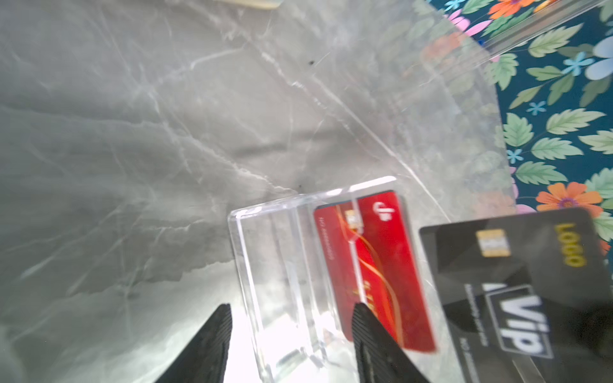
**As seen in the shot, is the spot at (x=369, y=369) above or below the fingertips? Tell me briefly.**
In the shot, the spot at (x=369, y=369) is below the fingertips.

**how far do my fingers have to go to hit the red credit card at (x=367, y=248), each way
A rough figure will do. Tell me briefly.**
4 cm right, 0 cm up and 4 cm forward, relative to the hand.

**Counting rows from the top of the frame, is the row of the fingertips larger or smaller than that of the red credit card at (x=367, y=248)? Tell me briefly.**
The row number is larger for the fingertips.

